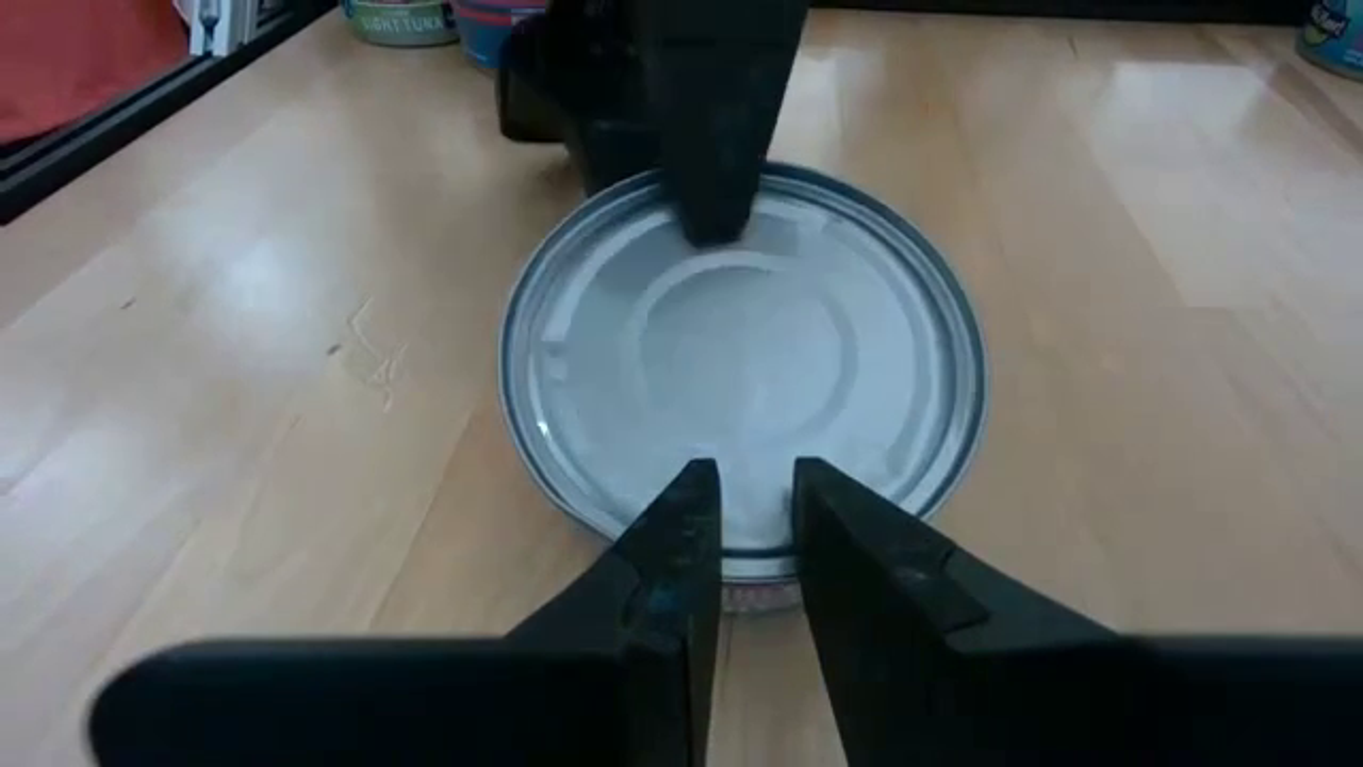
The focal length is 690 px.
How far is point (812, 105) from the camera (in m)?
0.32
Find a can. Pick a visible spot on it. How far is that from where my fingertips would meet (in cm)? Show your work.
Where the fingertips would meet: pixel (745, 500), depth ≈ 10.9 cm
Can: pixel (778, 348), depth ≈ 12.5 cm
Ahead = object depth − fingertip depth = 12.5 − 10.9 = 1.6 cm
Right of the fingertips ≈ 0.8 cm
Down from the fingertips ≈ -2.5 cm
Distance = √(ahead² + right² + down²) = √(1.6² + 0.8² + (-2.5)²) = 3.1 cm
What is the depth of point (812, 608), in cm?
9.5
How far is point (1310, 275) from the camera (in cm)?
23.3
